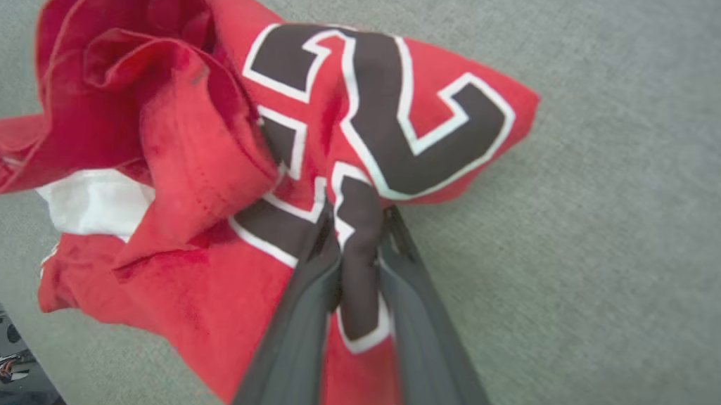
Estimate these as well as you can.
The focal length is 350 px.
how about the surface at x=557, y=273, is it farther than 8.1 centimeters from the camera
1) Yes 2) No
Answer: 1
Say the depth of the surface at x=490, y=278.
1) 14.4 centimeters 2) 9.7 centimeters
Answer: 1
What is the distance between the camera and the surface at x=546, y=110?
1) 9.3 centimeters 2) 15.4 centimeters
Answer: 2
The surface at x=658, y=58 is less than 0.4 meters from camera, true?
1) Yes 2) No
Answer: 1
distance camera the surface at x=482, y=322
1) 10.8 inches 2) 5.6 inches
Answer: 2
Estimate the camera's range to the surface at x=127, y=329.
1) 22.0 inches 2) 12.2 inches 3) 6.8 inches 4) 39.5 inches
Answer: 3
